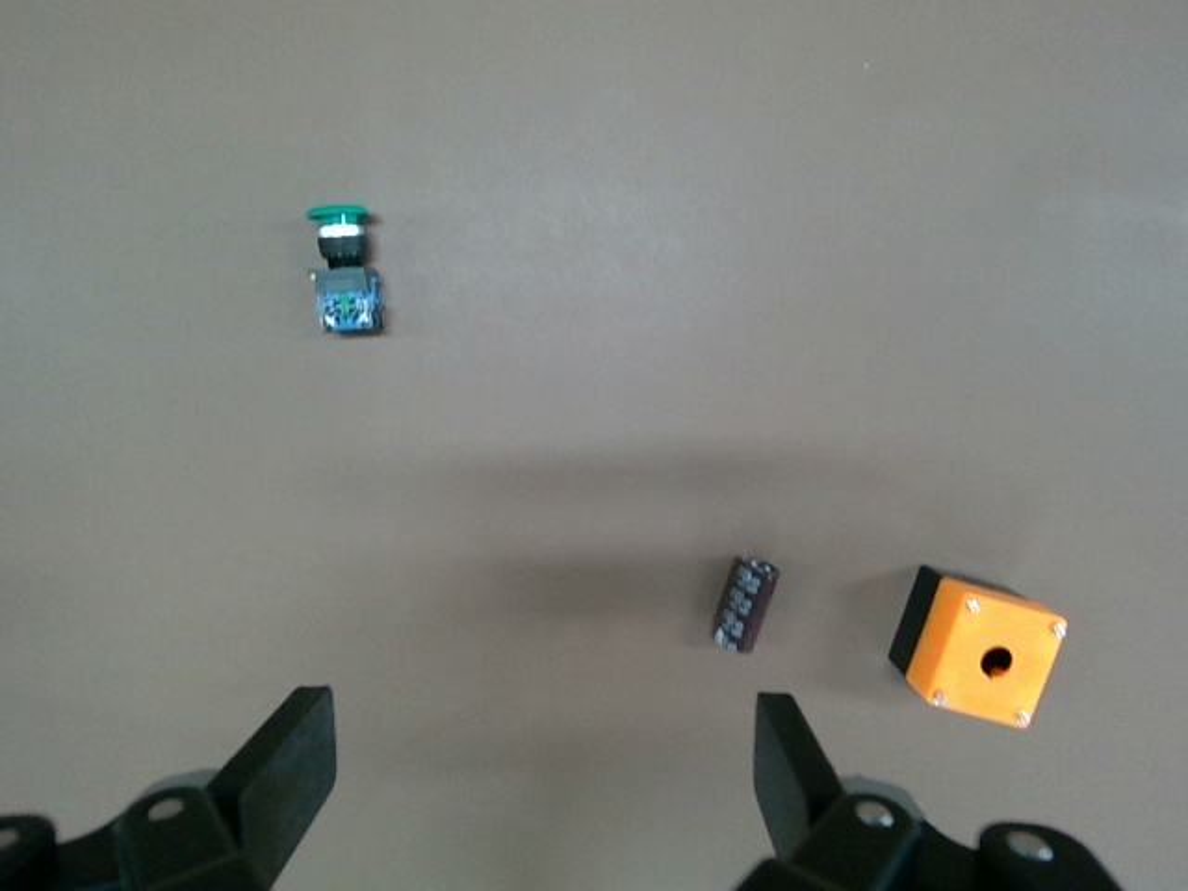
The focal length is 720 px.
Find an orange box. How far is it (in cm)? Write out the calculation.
Pixel: (975, 648)
Endpoints: (952, 709), (997, 587)
Span in the image = sqrt((997 - 952)^2 + (709 - 587)^2) = 130 px
Real span: about 8.5 cm
Distance from the camera = focal length * real span / span in the image = 720 * 8.5 / 130 = 47.1 cm
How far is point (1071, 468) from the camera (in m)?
0.505
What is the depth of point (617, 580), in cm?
51.1
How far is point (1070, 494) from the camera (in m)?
0.507
